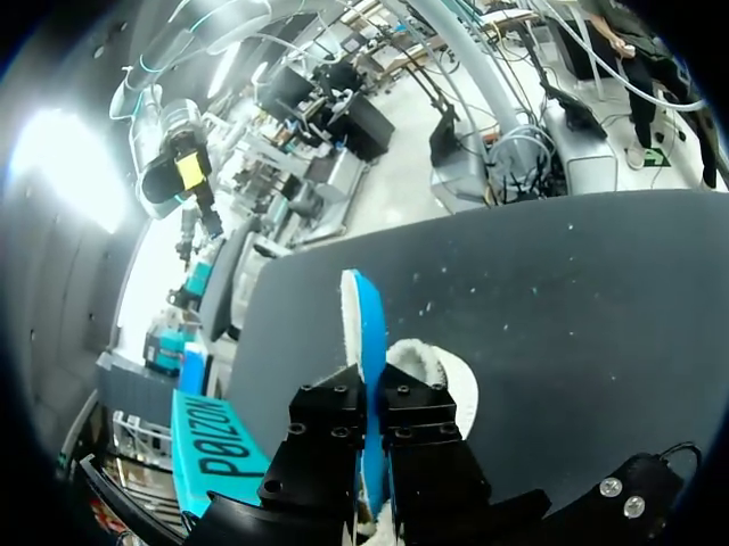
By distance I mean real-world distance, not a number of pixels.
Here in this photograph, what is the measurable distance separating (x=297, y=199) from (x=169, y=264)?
12.064ft

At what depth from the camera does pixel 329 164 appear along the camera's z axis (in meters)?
1.82

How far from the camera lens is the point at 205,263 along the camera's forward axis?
220.3 centimetres

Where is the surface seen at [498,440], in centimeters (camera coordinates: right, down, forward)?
(9.0, 11.5, 12.7)

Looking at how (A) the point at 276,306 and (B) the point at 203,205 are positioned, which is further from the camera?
(A) the point at 276,306

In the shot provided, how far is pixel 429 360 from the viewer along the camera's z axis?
14.4 cm

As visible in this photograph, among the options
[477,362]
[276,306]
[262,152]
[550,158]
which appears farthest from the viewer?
[262,152]

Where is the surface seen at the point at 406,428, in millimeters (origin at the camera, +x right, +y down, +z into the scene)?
(11, 50, 69)

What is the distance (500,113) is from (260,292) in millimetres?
980

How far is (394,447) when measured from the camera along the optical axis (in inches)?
2.43

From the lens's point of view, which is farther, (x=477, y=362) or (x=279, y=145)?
(x=279, y=145)

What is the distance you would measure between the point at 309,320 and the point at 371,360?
0.27 metres

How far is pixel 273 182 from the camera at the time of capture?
3.54 meters

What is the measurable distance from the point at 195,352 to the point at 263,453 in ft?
3.77

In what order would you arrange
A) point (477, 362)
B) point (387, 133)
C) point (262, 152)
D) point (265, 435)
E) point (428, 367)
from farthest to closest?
point (387, 133), point (262, 152), point (265, 435), point (477, 362), point (428, 367)

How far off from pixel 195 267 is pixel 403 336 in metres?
2.75

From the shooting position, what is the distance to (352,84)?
2671 millimetres

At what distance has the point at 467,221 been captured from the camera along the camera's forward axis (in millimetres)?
222

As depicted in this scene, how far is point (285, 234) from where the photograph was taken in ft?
9.19

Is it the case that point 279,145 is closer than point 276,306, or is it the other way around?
point 276,306

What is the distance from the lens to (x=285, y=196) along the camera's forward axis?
218.6cm

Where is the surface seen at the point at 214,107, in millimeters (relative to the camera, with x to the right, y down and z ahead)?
(-2969, -3262, 2907)

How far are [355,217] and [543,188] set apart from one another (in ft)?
4.49
